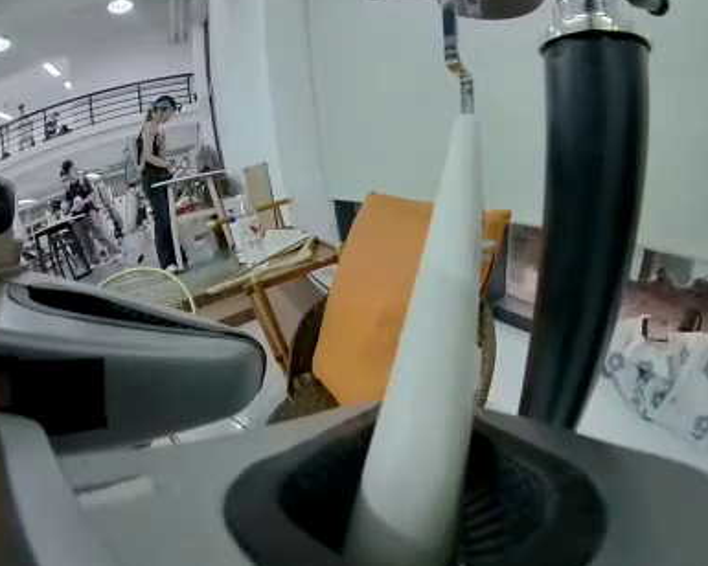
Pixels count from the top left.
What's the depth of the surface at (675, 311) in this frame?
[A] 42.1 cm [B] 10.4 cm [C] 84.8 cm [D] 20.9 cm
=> [A] 42.1 cm
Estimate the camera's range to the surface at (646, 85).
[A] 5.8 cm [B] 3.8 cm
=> [A] 5.8 cm
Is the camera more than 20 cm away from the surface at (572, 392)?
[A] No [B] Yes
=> [A] No
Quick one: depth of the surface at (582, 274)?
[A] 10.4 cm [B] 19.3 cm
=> [A] 10.4 cm
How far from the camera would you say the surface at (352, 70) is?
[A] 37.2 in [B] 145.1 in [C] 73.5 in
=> [A] 37.2 in
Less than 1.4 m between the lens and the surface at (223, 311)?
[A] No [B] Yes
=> [A] No
